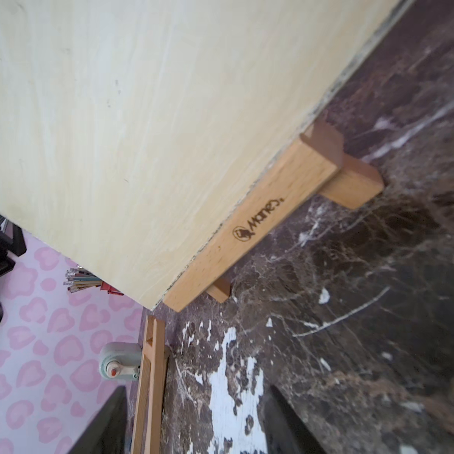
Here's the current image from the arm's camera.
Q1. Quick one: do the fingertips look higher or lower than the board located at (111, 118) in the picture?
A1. Lower.

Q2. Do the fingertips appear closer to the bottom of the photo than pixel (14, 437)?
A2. No.

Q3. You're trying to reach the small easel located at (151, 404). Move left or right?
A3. Left.

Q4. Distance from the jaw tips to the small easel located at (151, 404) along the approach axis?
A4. About 14.5 cm.

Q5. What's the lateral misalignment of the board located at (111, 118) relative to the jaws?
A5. 4.9 cm to the left.

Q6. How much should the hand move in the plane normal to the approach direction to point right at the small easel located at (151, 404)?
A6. 5.8 cm to the left; 26.4 cm down.

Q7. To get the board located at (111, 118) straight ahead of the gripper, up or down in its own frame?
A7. Up.

